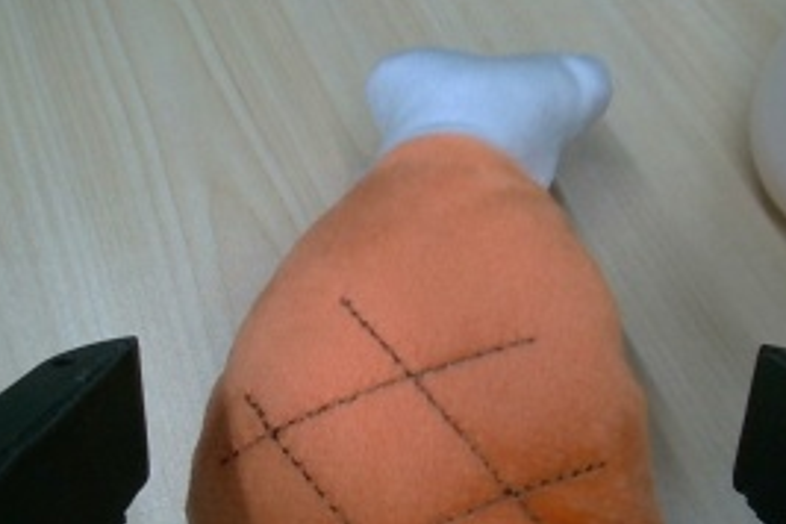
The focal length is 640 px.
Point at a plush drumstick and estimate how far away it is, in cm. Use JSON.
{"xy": [431, 448], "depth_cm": 8.8}
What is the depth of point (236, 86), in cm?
17.3
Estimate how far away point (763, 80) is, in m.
0.144
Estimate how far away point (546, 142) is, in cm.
12.8
